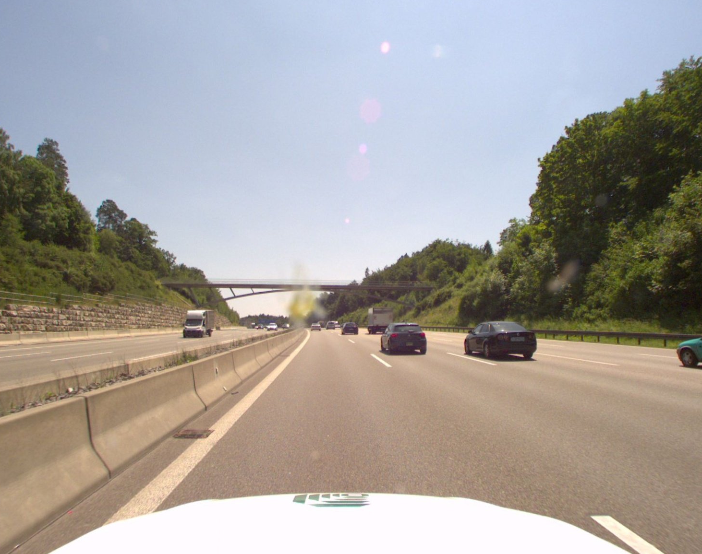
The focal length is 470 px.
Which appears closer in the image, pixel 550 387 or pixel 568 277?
pixel 550 387

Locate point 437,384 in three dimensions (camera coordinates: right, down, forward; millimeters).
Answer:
(1985, 2490, 10763)

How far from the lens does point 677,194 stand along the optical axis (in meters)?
39.5

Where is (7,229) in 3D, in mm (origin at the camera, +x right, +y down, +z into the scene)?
(-38341, -5100, 50349)

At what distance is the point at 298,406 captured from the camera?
8136mm

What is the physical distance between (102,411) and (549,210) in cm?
6999

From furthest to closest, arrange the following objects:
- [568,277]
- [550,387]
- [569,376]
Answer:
[568,277] > [569,376] > [550,387]

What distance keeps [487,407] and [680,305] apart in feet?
103

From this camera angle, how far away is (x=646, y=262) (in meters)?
35.8

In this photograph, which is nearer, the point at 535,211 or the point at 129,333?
the point at 129,333

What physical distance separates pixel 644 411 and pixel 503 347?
9134 mm

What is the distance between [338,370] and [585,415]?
324 inches

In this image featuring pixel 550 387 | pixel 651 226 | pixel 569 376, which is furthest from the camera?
pixel 651 226

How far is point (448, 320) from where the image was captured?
75535 millimetres

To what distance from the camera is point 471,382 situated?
11.2 m

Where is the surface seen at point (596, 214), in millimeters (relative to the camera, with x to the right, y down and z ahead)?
(27752, -6803, 55632)

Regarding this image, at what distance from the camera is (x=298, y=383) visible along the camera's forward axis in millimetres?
11241

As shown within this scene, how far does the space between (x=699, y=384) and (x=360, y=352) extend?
14315mm

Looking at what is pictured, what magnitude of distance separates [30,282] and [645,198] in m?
66.6

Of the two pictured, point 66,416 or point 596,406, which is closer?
point 66,416

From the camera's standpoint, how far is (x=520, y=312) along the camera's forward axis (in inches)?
2252

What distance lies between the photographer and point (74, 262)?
62683 millimetres

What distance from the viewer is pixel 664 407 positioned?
7.83 m
